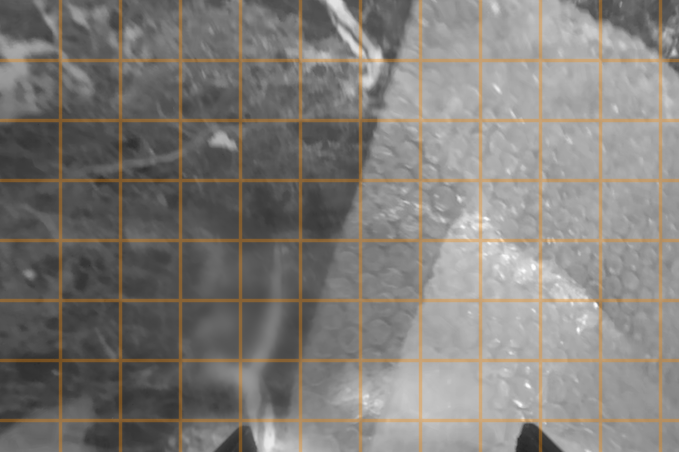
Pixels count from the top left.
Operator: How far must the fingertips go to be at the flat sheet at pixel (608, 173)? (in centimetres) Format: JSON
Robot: {"result_cm": 17.4}
